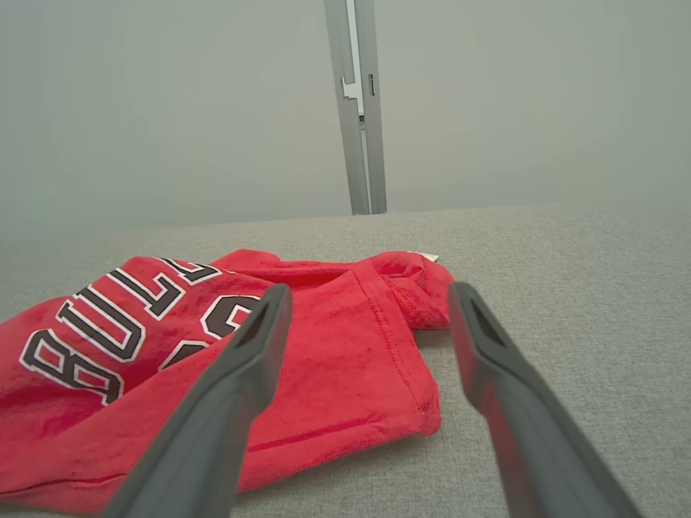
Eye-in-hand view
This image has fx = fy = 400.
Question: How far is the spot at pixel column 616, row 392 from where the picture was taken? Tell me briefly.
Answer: It's roughly 0.228 metres from the lens.

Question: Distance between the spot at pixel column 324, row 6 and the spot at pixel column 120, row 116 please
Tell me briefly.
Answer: My estimate is 0.442 metres.

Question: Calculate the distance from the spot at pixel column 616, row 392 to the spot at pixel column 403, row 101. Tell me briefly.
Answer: I'd say 0.605 metres.

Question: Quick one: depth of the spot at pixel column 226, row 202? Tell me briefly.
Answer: Around 0.839 metres.

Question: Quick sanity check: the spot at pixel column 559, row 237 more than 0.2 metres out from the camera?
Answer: yep

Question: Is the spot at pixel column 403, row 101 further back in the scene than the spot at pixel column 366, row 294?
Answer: yep

